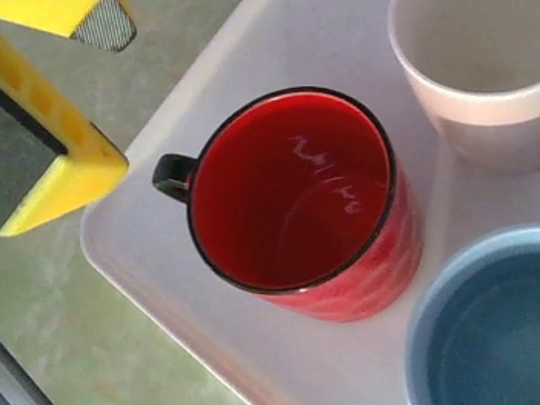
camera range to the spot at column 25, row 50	48.2 centimetres
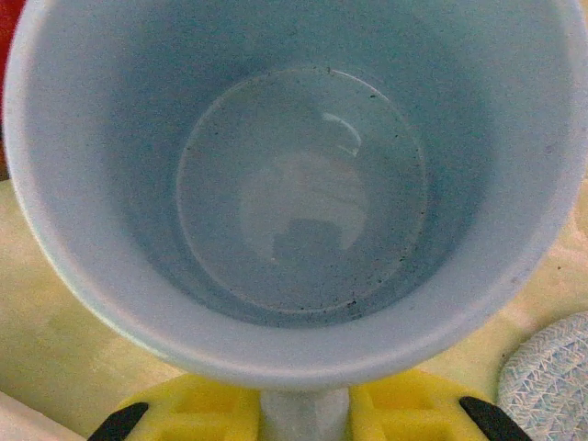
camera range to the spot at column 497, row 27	6.8 centimetres
